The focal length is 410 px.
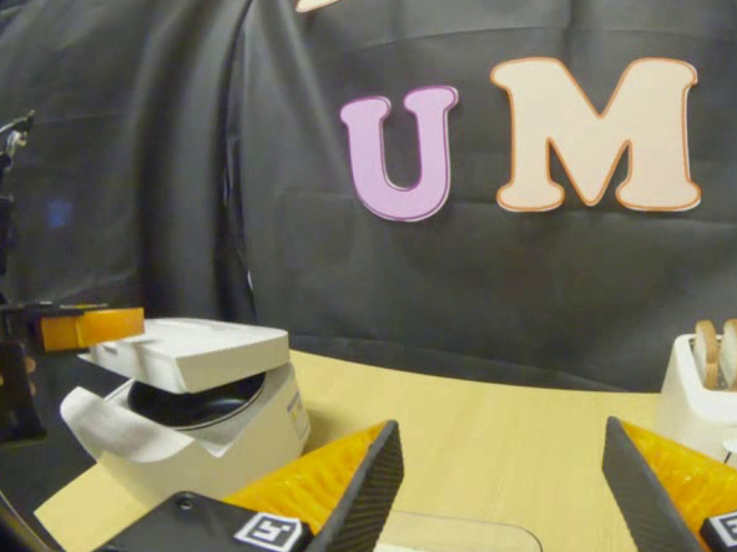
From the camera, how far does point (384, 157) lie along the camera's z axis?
79.5 centimetres

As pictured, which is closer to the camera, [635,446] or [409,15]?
[635,446]

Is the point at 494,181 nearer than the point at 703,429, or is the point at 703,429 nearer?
the point at 703,429

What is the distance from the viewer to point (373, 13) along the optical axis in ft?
2.363

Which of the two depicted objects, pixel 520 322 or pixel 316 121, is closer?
pixel 520 322

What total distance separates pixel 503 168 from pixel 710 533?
724mm

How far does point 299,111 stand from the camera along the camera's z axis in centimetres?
87.9

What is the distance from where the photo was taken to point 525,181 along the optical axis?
666 mm

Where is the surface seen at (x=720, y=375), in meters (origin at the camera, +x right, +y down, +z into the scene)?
(0.414, 0.150, 0.335)

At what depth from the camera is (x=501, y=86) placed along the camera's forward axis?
0.634 m

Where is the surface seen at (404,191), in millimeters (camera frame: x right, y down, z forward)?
(67, -192, 790)

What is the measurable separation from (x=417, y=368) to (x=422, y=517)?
50.3 cm

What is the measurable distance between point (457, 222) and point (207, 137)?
0.746m

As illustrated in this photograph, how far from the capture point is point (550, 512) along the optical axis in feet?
1.196

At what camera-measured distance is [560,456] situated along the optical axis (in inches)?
17.96

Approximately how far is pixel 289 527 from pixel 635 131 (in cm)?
74.1

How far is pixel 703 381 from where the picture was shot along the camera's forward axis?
0.327 meters

